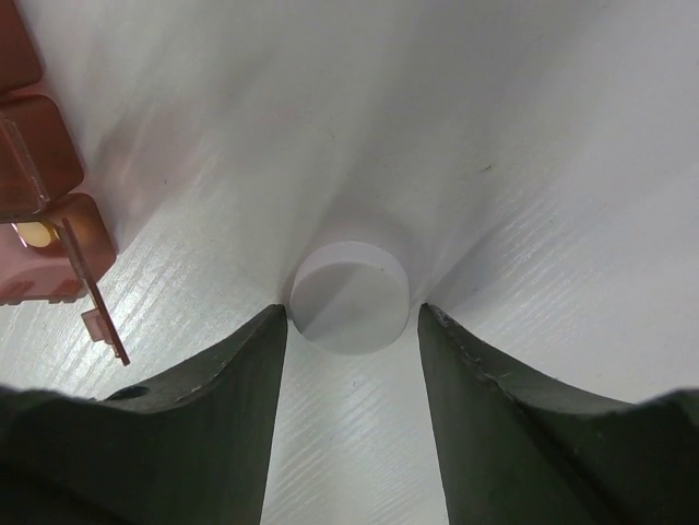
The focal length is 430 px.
What's the z-distance of the point at (441,455) from the camera?

11.1 centimetres

What's the z-distance of the point at (54,253) from the camera?

13.4 centimetres

What's the z-distance of the point at (362,278) from the camera?

13.2 centimetres

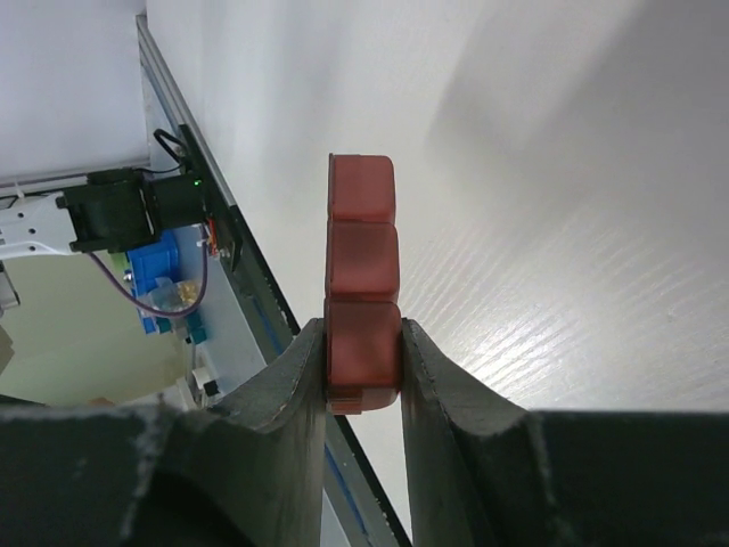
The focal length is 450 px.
What's the z-distance of the point at (93,75) from the camera?

68.2 centimetres

What's the z-distance of the point at (175,147) from the camera?

59.3 centimetres

What's the z-distance of the point at (114,143) from the camera?

79.9 centimetres

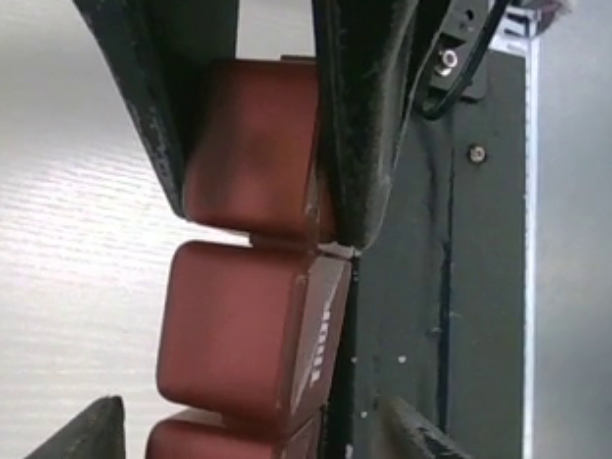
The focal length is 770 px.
What's the z-distance of the point at (163,269) from the camera?

35.1 centimetres

What's the z-distance of the point at (412,456) from the camera?

10.9 centimetres

What's the z-distance of the point at (232,414) from the camera?

11.8 centimetres

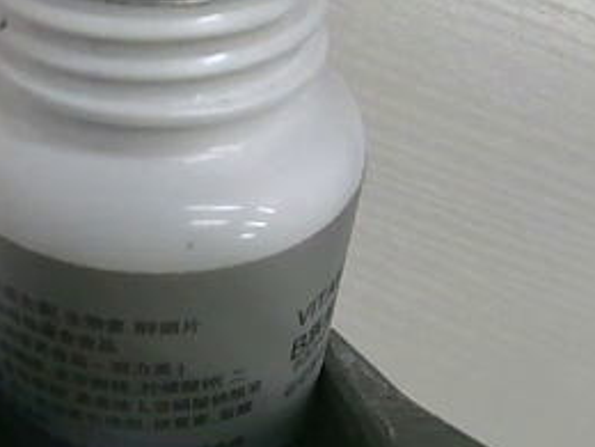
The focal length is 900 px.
What's the z-distance of the point at (133,296) from the camera?

9.1 centimetres

What's the z-distance of the point at (573,312) from the camera?

27.9 centimetres

What's the z-distance of the point at (76,166) from the camera?

8.8 centimetres

